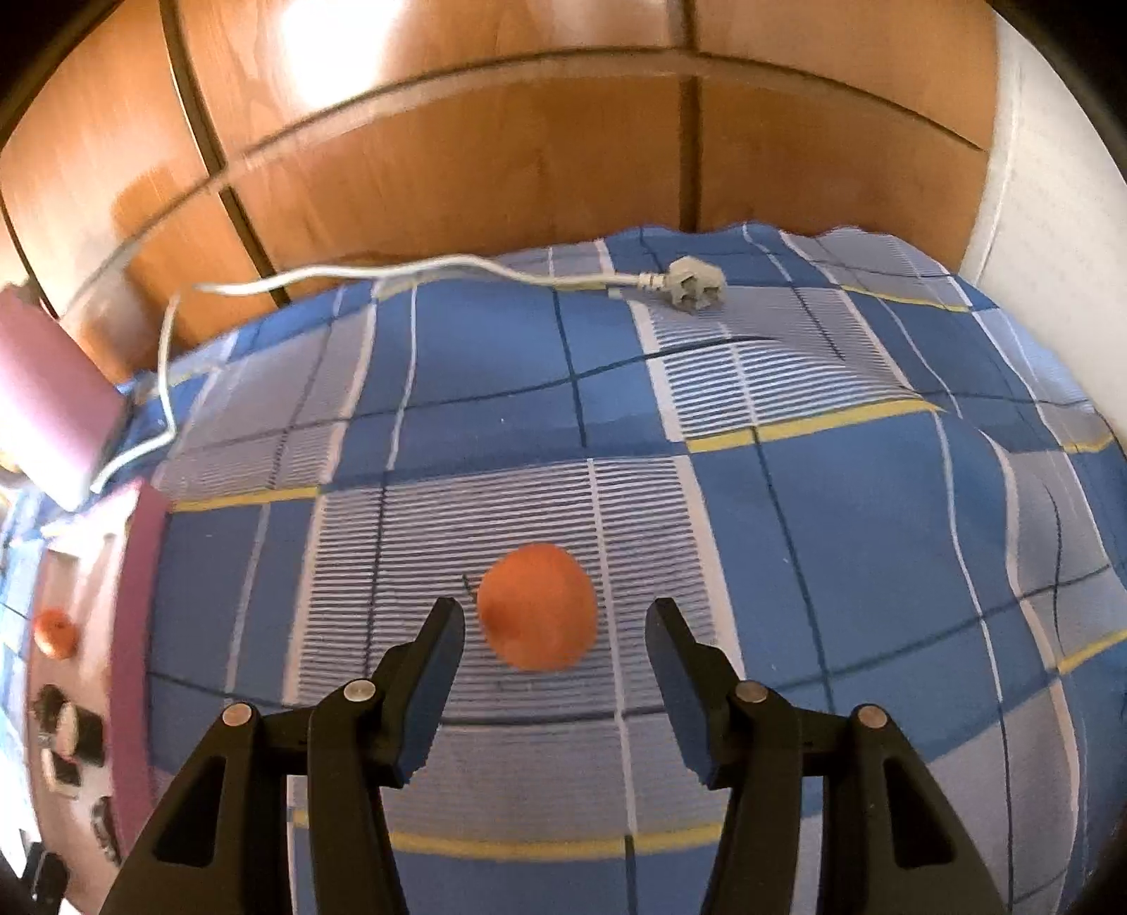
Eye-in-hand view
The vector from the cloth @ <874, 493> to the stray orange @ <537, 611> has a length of 15.3 cm.
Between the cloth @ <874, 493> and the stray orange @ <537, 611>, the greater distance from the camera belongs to the cloth.
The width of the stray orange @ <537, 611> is 3.5 cm.
